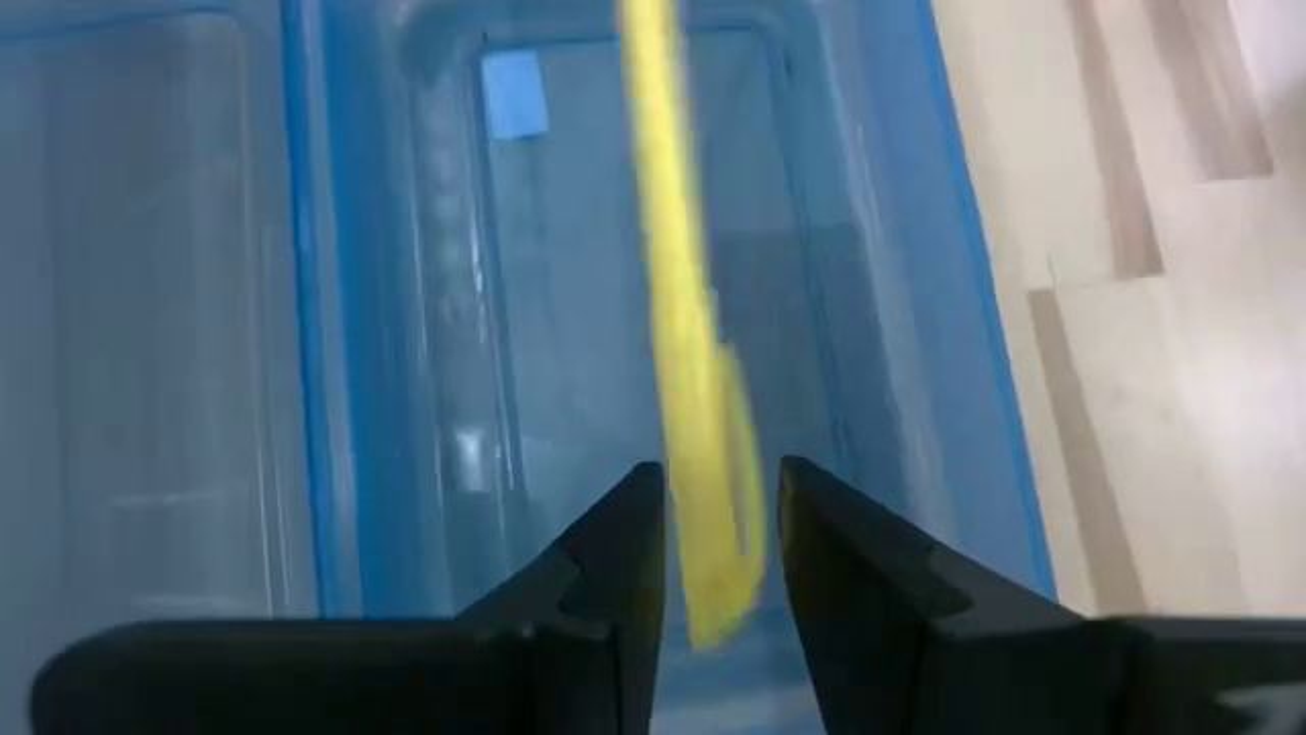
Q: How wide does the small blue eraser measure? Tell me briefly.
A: The width of the small blue eraser is 0.016 m.
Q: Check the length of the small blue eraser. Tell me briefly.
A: End to end, the small blue eraser spans about 0.025 m.
